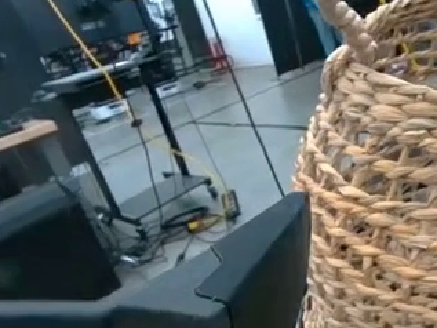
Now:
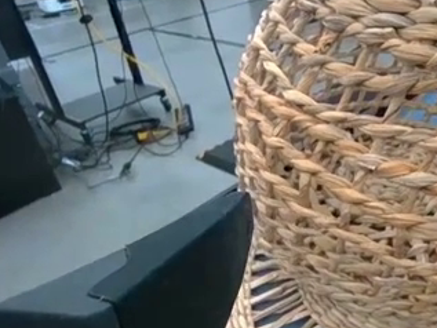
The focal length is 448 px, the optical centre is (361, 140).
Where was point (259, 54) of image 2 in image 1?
[314, 157]
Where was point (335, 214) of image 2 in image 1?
[393, 287]
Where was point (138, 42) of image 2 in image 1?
[182, 135]
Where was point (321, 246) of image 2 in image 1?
[387, 319]
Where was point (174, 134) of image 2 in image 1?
[222, 220]
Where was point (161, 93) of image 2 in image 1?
[208, 181]
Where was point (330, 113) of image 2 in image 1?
[382, 203]
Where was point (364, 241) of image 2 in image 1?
[425, 312]
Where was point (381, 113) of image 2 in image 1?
[425, 199]
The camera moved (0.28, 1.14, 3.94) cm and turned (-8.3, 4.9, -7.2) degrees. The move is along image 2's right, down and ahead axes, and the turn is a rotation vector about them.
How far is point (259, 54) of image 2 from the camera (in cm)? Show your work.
Match in image 1: (314, 157)
Lens distortion: small
With the camera's turn undone = (314, 157) rotated by (8.3, -4.9, 7.2) degrees = (277, 83)
Shift in y = 83 − 54 = 29 px
Pixels from centre = 83 − 140 = -57 px
Depth = (focal length × move down − pixels from centre × move ahead) ÷ shift = (448 × 1.14 − (-57) × 3.94) ÷ 29 = (510.72 − (-224.58)) ÷ 29 = 735.3 ÷ 29 = 25.4 cm
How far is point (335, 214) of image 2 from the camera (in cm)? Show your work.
Match in image 1: (393, 287)
Lens distortion: small
With the camera's turn undone = (393, 287) rotated by (8.3, -4.9, 7.2) degrees = (340, 218)
Shift in x = 340 − 335 = 5 px, too small to triangulate
Depth by eye ≈ 21.6 cm
